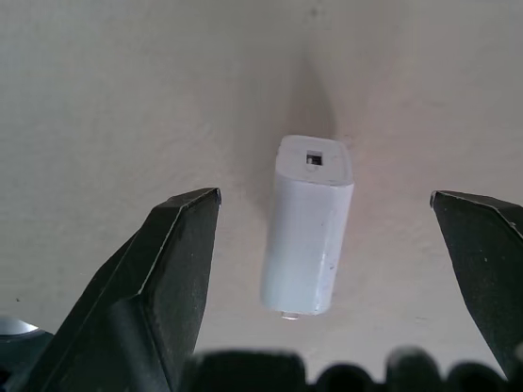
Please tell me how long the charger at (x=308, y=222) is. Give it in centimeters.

5.8 centimeters

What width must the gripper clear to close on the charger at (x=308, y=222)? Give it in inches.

0.9 inches

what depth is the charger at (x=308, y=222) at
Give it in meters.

0.109 meters

